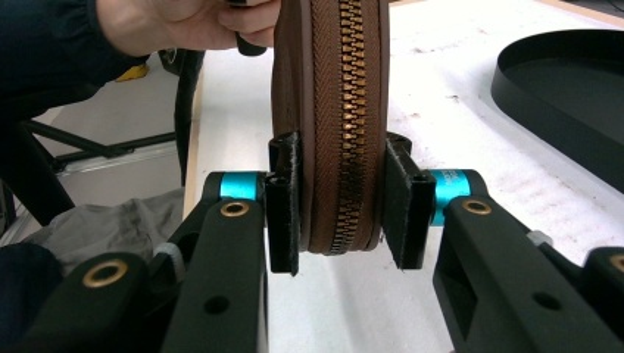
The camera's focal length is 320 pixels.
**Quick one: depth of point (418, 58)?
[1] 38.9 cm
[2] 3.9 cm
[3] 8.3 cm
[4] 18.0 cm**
1

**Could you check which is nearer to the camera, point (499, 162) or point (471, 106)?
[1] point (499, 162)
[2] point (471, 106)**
1

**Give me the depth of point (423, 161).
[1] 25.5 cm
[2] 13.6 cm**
1

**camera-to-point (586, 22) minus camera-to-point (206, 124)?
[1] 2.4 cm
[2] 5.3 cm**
2

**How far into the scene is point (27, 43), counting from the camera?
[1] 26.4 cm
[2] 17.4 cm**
1

